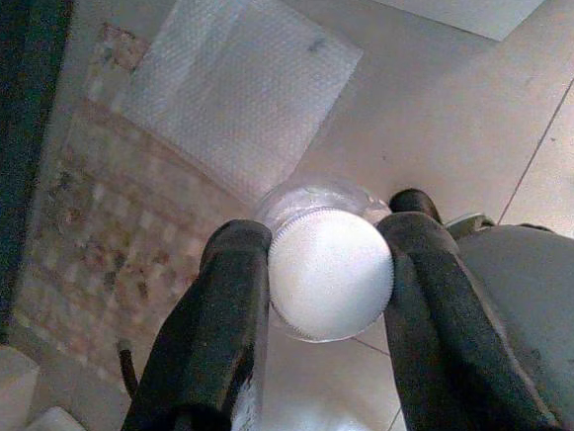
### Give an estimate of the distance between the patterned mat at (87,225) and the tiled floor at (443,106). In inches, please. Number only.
25.7

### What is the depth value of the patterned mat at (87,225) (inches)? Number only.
30.2

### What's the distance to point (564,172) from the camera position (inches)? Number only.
21.4

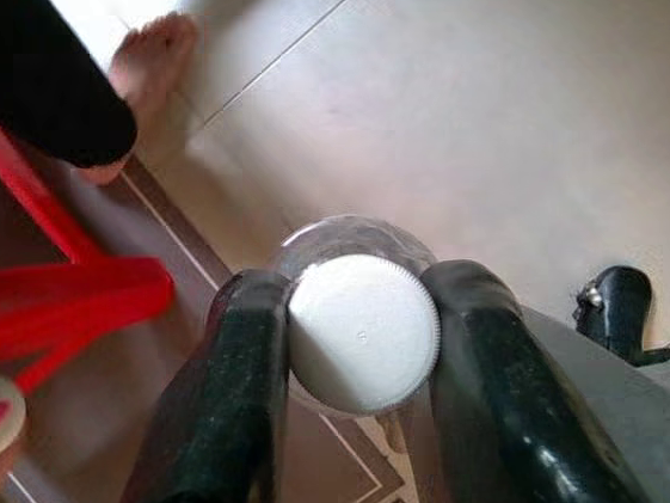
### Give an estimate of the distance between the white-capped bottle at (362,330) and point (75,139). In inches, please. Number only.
18.8

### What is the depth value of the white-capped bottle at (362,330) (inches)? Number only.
3.2

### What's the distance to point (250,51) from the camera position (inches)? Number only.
24.6

